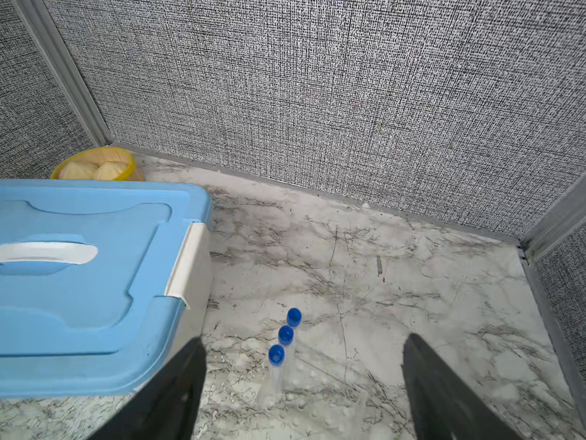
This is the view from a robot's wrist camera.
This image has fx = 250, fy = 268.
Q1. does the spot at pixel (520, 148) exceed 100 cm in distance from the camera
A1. no

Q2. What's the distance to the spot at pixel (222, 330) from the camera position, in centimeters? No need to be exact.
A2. It's 41 cm away.

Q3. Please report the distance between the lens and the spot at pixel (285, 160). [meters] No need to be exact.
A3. About 0.64 m.

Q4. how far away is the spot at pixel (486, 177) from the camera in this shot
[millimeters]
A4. About 511 mm from the camera.

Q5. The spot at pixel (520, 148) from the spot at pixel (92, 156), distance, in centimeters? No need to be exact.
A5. It's about 94 cm.

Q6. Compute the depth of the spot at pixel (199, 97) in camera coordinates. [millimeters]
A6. Close to 606 mm.

